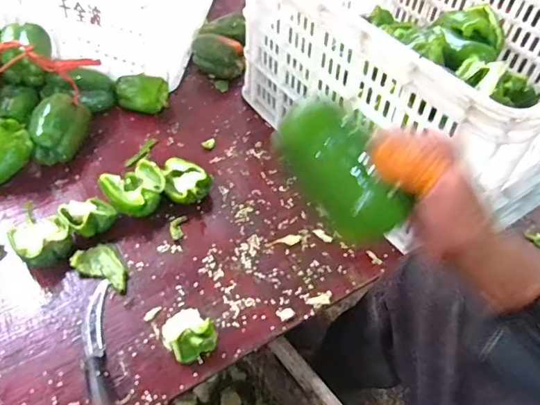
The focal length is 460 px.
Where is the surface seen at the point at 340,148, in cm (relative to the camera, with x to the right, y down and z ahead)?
(4.7, -3.7, 31.3)

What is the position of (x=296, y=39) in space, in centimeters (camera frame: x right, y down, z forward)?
(4.0, -24.2, 69.1)

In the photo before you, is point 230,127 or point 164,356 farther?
point 230,127

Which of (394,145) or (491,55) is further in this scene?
(491,55)

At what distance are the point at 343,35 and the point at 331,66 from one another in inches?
2.35

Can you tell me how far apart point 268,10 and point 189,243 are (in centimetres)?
37.6

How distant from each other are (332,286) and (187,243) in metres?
0.216

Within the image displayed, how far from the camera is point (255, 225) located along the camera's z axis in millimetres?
700

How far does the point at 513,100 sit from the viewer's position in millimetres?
707

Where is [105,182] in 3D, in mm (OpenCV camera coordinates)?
(-237, -29, 669)

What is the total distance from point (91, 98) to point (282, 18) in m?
0.379

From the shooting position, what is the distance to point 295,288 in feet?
2.088

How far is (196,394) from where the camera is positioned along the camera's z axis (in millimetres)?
823

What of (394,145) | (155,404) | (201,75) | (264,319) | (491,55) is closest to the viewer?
(394,145)

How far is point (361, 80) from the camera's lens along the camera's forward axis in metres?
0.615

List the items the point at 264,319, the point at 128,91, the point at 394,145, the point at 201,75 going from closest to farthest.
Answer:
the point at 394,145, the point at 264,319, the point at 128,91, the point at 201,75

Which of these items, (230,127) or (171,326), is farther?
(230,127)

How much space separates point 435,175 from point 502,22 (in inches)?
23.90

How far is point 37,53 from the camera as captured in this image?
780 mm

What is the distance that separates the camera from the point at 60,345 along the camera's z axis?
565 mm

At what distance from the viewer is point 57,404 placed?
0.520 m

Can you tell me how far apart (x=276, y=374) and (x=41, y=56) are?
0.635 metres

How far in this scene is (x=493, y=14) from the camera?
75.9 cm
